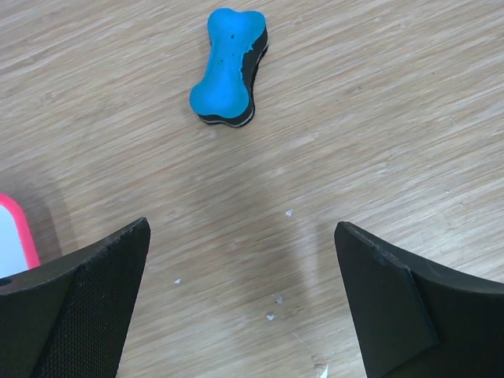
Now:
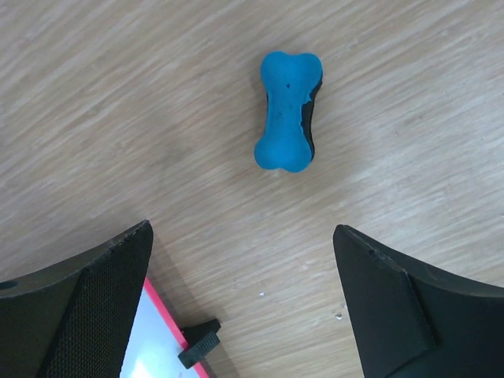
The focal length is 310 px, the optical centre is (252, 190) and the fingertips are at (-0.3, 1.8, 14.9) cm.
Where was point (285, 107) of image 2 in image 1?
[227, 55]
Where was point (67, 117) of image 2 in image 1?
[1, 63]
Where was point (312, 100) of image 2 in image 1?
[254, 53]
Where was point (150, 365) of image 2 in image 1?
out of view
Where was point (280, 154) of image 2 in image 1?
[217, 98]
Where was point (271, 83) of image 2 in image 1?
[216, 33]
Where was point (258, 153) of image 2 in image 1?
[194, 97]
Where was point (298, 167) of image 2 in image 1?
[234, 111]
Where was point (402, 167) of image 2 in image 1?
[343, 134]
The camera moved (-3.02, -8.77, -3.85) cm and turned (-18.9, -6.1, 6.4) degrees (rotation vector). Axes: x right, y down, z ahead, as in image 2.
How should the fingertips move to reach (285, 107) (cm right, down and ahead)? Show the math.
Same point in image 1: (227, 55)
Lens distortion: small
Without the rotation = (227, 55) rotated by (18.9, 6.1, -6.4) degrees = (233, -89)
Parallax in y = -89 - 107 = -196 px
Pixels from centre = -89 - 190 = -279 px
Depth = (focal length * move down - pixels from centre * move ahead) / parallax = (310 * (-8.77) - (-279) * (-3.85)) / (-196) = (-2718.7 - 1074.15) / (-196) = -3792.85 / (-196) = 19.4 cm
Right of the camera = (x - centre x) * depth / focal length = (285 - 252) * 19.4 / 310 = 2.1 cm
Down from the camera = (y - centre y) * depth / focal length = (107 - 190) * 19.4 / 310 = -5.2 cm
Offset = (right, down, depth) - fingertips = (2.1, -5.2, 19.4) - (-0.3, 1.8, 14.9) = (2.4, -7.0, 4.5) cm
Would closing now pinch that exact spot? no
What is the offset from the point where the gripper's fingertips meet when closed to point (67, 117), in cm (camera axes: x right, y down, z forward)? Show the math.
Same point in image 1: (1, 63)
Lens distortion: small
Without the rotation = (1, 63) rotated by (18.9, 6.1, -6.4) degrees = (-9, -28)
Parallax in y = -28 - 117 = -145 px
Pixels from centre = -28 - 190 = -218 px
Depth = (focal length * move down - pixels from centre * move ahead) / parallax = (310 * (-8.77) - (-218) * (-3.85)) / (-145) = (-2718.7 - 839.3) / (-145) = -3558 / (-145) = 24.5 cm
Right of the camera ≈ -14.8 cm
Down from the camera ≈ -5.9 cm
Offset = (right, down, depth) - fingertips = (-14.8, -5.9, 24.5) - (-0.3, 1.8, 14.9) = (-14.5, -7.7, 9.6) cm
Would closing now pinch that exact spot? no
